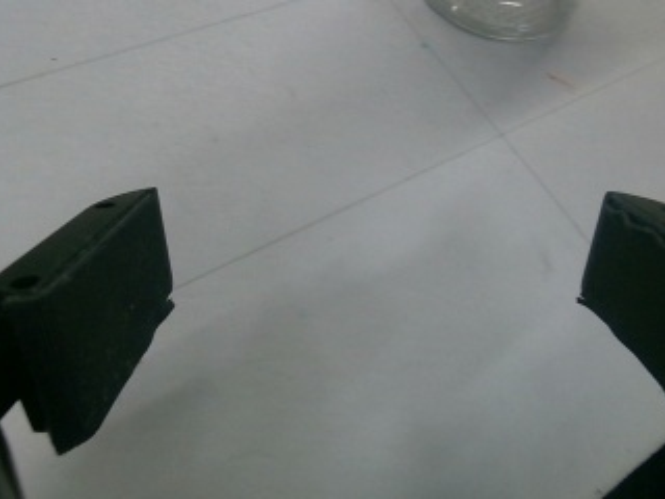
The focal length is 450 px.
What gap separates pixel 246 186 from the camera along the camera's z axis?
0.145 meters

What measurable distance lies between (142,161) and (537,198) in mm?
132

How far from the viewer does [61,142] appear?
0.144 m

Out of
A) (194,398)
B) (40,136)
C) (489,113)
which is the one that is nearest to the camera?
(194,398)

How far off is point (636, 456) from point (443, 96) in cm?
13.3

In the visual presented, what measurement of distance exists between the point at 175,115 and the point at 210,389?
3.58 inches

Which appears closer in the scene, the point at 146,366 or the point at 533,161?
the point at 146,366

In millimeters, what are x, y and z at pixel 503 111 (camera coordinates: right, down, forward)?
(66, -53, 170)

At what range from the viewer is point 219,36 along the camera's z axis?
17.0 centimetres

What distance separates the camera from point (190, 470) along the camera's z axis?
0.362 ft

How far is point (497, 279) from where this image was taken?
140 millimetres

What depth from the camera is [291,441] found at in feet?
0.378

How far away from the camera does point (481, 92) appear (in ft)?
0.566

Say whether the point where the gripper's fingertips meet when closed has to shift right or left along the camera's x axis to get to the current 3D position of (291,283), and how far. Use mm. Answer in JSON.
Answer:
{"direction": "left", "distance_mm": 21}

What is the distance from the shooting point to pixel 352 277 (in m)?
0.136

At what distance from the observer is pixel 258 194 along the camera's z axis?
0.144m

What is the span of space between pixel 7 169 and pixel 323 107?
10.1 centimetres

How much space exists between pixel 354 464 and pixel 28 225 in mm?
113

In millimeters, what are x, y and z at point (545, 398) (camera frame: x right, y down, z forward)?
(61, 43, 126)

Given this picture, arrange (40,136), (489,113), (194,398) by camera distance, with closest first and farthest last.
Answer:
1. (194,398)
2. (40,136)
3. (489,113)

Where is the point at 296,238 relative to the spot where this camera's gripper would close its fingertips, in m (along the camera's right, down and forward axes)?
(-0.020, 0.001, 0.032)

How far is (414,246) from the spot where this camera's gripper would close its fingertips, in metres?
0.039

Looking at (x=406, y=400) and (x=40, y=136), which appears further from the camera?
(x=40, y=136)

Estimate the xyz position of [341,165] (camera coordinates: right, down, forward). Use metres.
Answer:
(0.003, -0.028, 0.152)

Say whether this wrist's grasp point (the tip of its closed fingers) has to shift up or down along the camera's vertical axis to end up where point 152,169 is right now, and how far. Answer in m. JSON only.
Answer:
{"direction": "up", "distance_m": 0.021}

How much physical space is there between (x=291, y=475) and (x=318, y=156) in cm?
9.6

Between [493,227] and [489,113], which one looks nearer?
[493,227]
